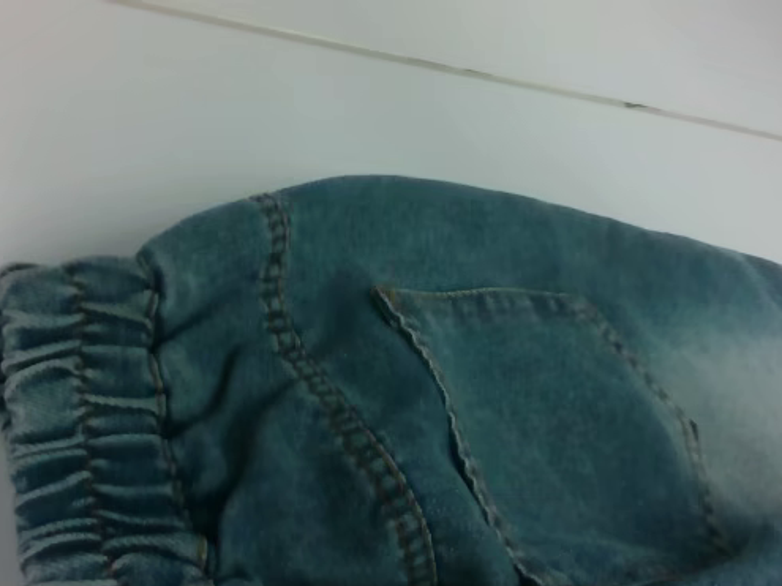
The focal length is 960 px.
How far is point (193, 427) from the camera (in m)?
0.248
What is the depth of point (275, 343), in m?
0.280
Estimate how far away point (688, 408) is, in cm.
36.4
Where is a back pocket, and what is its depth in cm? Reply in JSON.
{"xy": [575, 450], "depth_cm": 32.4}
